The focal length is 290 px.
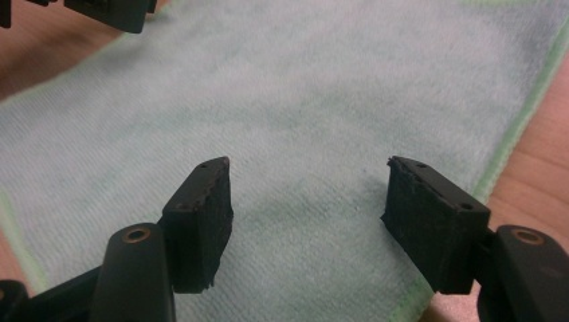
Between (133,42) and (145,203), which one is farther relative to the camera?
(133,42)

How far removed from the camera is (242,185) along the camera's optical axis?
111mm

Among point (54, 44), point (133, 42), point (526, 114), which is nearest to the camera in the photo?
point (526, 114)

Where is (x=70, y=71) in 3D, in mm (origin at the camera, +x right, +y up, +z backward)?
(-157, 65, -213)

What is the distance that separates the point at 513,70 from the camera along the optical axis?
13.6 centimetres

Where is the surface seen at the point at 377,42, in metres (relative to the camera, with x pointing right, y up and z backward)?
(0.053, 0.067, -0.165)

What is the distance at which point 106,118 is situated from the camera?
0.575 ft

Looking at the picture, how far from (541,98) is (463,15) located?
0.068 metres

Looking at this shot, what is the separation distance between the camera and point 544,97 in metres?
0.125

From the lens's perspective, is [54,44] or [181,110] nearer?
[181,110]

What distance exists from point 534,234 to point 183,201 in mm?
79

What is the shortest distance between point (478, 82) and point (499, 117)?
2.2 centimetres

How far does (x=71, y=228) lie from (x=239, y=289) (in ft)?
0.325

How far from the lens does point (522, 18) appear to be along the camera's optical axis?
15.3 centimetres

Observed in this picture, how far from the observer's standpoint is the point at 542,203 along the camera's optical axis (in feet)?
0.336

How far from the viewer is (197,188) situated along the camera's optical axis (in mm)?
77

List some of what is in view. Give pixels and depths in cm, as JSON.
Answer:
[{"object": "cloth", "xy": [295, 101], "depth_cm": 15.0}]

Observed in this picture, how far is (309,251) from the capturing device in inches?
3.56
